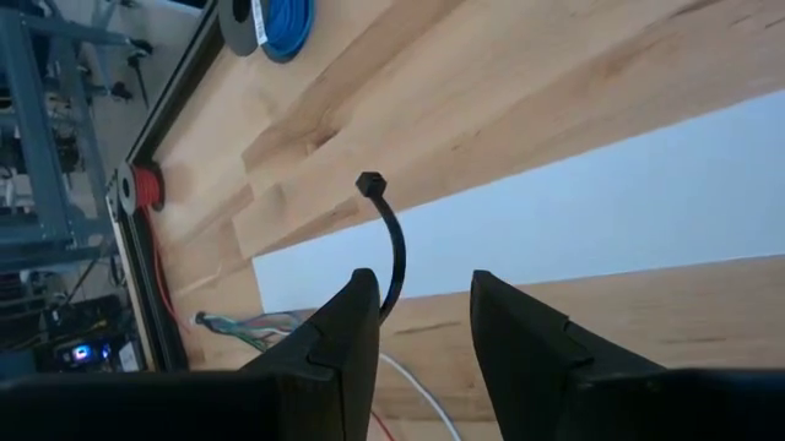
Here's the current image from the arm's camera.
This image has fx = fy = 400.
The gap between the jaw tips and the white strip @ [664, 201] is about 11 centimetres.
